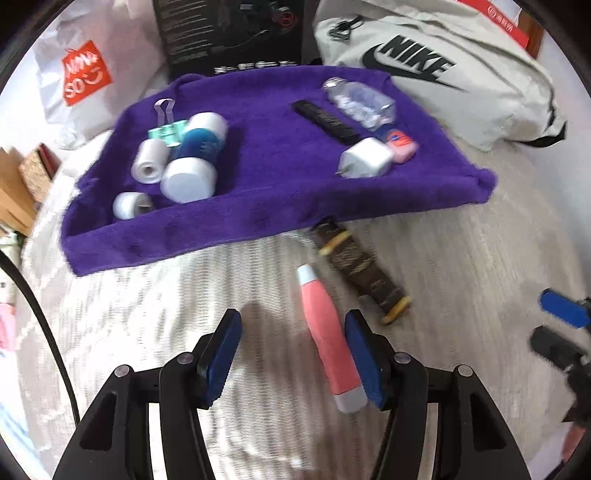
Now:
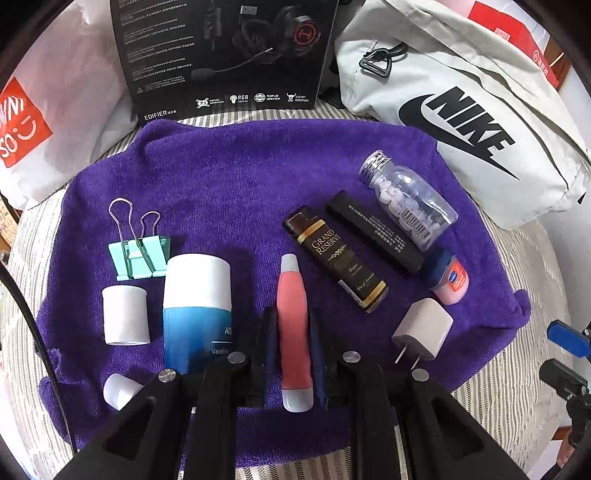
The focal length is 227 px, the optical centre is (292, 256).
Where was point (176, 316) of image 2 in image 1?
[187, 135]
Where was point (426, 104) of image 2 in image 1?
[377, 51]
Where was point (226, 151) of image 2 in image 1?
[233, 87]
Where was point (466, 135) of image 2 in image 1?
[413, 67]
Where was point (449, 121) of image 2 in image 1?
[397, 59]
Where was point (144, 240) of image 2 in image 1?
[175, 123]
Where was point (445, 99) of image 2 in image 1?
[391, 45]
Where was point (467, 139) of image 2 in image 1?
[415, 69]
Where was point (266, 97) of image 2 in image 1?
[265, 64]
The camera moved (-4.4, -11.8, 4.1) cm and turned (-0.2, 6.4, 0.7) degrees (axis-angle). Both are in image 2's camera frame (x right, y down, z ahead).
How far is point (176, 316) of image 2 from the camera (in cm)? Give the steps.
Same point in image 1: (187, 135)
Lens distortion: too large to triangulate
Depth by eye ~ 9.0 cm
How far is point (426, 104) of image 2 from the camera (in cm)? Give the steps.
Same point in image 1: (377, 51)
Lens distortion: too large to triangulate
Depth by eye ~ 15.6 cm
